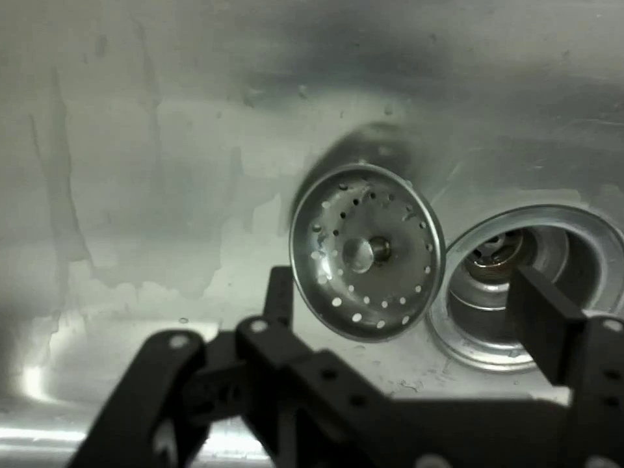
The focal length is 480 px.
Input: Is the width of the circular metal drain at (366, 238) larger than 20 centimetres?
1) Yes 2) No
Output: 2)
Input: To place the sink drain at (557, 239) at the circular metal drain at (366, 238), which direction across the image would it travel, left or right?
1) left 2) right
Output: 1)
